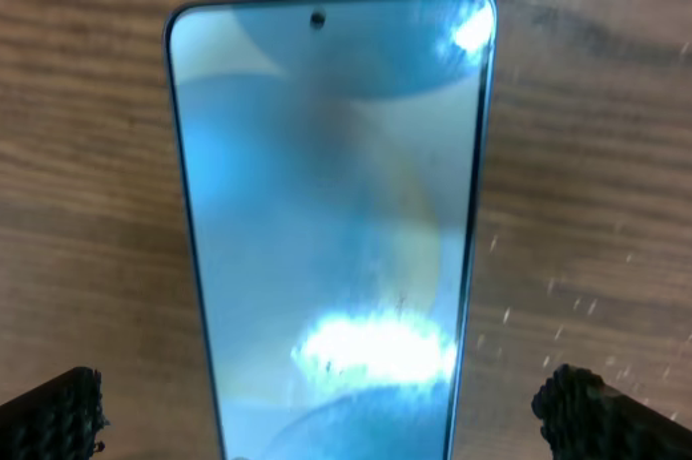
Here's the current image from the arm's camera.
How far do I need to slide sideways to line up with the phone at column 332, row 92? -> For the phone: 0.006 m right.
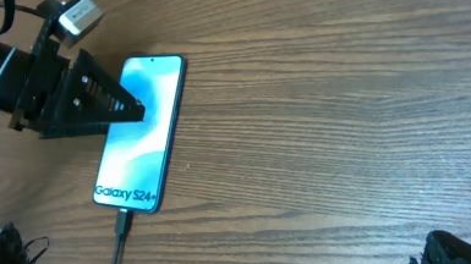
How far do I need to slide sideways to line up with the phone? -> For the phone: 0.094 m left.
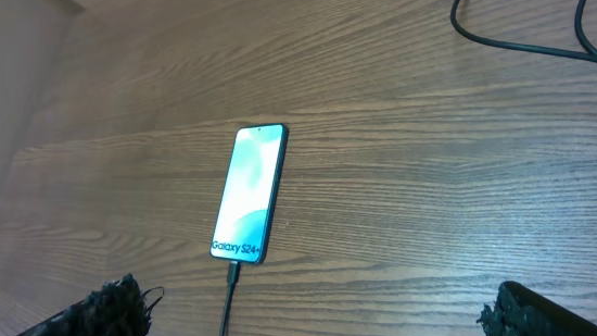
How far do I need to slide sideways to line up with the phone? -> For the phone: 0.084 m left.
